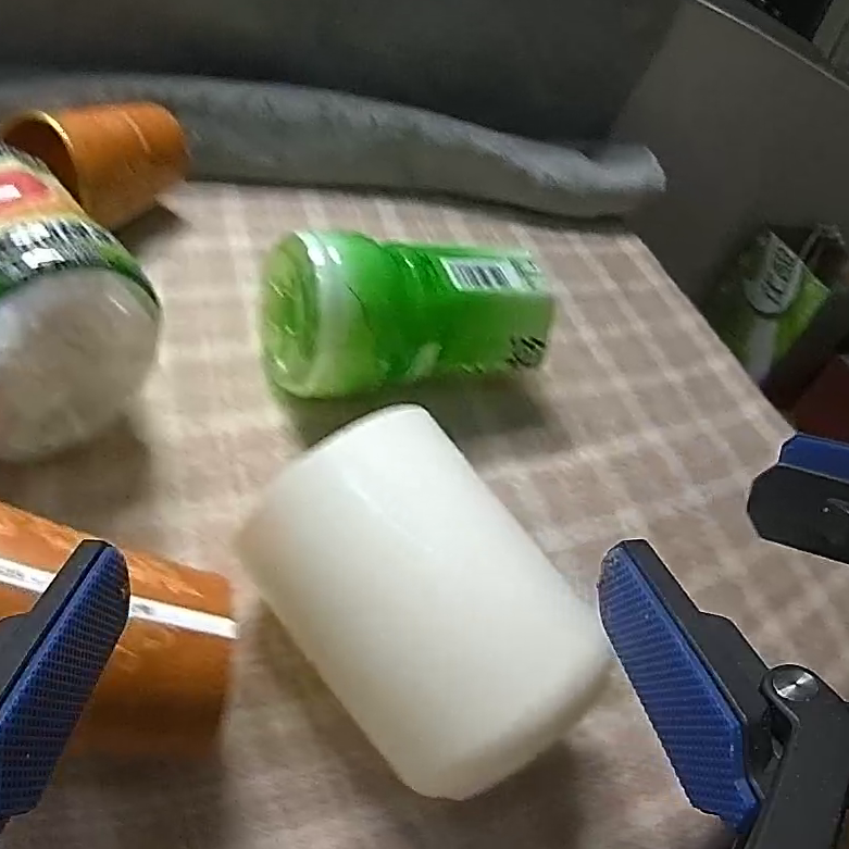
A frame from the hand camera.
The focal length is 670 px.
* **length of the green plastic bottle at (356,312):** 12.5 cm
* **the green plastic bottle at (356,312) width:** 5.5 cm
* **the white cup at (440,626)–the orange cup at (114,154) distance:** 23.8 cm
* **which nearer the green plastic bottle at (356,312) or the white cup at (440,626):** the white cup
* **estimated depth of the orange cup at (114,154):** 27.4 cm
